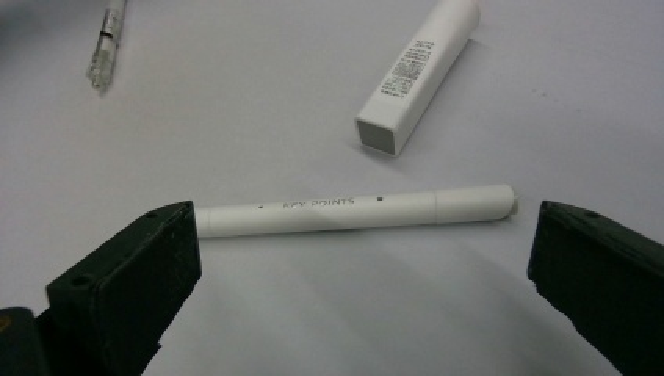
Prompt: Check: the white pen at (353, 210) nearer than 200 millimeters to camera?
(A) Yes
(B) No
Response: A

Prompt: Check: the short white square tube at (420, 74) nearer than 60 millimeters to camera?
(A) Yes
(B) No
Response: B

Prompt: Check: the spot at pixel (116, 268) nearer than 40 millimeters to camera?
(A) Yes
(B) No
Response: B

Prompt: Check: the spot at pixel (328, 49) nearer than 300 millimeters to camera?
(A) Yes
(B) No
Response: A

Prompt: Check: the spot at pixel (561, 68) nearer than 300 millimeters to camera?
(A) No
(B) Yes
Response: B

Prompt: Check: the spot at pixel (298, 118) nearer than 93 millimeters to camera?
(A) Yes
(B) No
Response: B

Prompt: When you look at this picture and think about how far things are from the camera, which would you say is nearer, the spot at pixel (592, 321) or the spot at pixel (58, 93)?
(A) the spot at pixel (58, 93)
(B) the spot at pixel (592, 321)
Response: B

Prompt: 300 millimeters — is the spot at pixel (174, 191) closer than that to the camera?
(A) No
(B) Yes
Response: B

